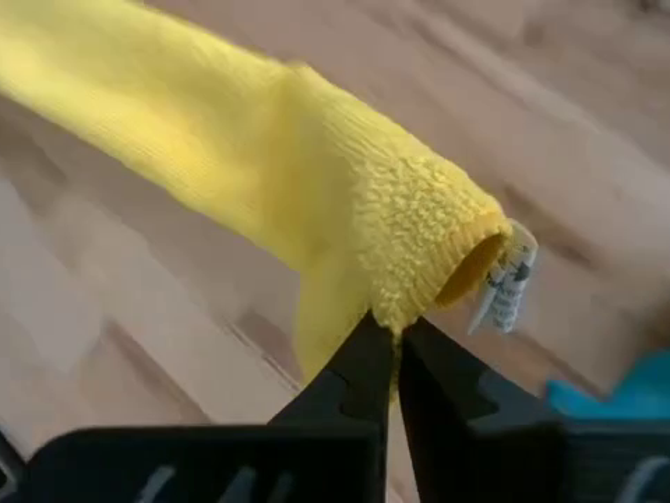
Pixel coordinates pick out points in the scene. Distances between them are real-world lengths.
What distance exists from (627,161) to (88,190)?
0.867ft

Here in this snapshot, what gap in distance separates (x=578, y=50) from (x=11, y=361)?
0.326 meters

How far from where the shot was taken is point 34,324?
252mm

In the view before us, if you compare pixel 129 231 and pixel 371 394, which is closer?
pixel 371 394

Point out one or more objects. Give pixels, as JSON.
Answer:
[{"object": "small white tag", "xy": [510, 291]}, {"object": "yellow towel", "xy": [247, 133]}]

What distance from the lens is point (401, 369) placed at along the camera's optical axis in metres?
0.090

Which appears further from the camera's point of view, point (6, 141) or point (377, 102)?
point (6, 141)

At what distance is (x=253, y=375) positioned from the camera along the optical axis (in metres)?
0.218

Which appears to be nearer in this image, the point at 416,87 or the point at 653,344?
the point at 653,344

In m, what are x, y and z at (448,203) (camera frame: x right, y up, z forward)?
(0.026, 0.011, 0.103)

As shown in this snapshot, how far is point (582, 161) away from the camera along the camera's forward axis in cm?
18.8

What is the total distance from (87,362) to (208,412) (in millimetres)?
75

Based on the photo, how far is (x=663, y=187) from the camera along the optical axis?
0.590ft

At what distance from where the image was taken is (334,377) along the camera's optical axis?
71 millimetres

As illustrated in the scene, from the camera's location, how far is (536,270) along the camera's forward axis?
0.190m

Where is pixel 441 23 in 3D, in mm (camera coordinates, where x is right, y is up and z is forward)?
(50, 106, 208)

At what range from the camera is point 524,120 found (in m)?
0.196

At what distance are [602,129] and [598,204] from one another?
32mm
